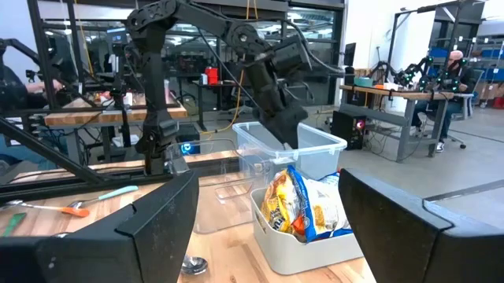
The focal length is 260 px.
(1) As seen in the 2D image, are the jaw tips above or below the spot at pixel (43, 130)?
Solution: below
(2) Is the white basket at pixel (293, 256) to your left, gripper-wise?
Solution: nope
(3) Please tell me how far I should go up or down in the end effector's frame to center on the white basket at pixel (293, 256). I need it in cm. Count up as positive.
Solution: -23.5
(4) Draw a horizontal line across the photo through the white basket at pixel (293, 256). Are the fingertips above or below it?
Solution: above
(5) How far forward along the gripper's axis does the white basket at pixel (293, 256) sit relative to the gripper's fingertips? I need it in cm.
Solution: 19.2
